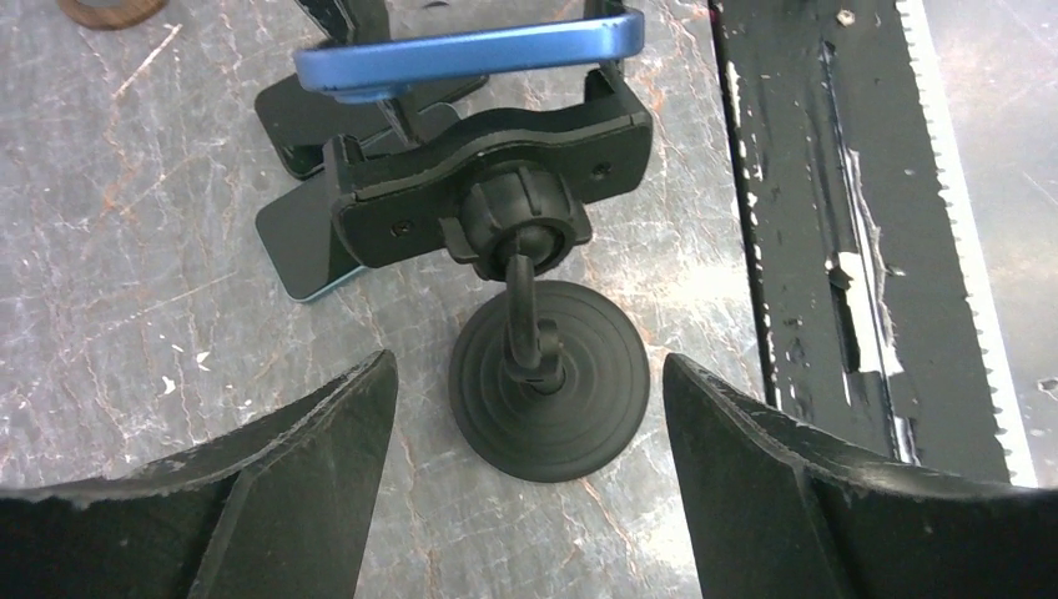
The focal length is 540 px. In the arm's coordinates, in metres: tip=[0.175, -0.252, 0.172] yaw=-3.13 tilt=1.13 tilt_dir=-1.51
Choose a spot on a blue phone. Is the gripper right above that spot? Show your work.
Blue phone: at (362, 74)
Going straight down, the gripper lands at: (530, 368)
Gap right in the image ≈ -0.023 m
Gap up in the image ≈ 0.048 m
Image right, in the arm's axes = (cos(yaw), sin(yaw)) = (cos(-3.13), sin(-3.13)) = (-1.000, -0.012)
Image up, in the arm's axes = (-sin(yaw), cos(yaw)) = (0.012, -1.000)
Move = gap right × image right + gap up × image up = -0.023 × (-1.000, -0.012) + 0.048 × (0.012, -1.000) = (0.024, -0.048) m
Target = tip + move = (0.175, -0.252) + (0.024, -0.048) = (0.199, -0.300) m
Length of the move = √(0.024² + (-0.048)²) = 0.054 m
Lined up (within 0.02 m)? 0.054 ≥ 0.02, so no
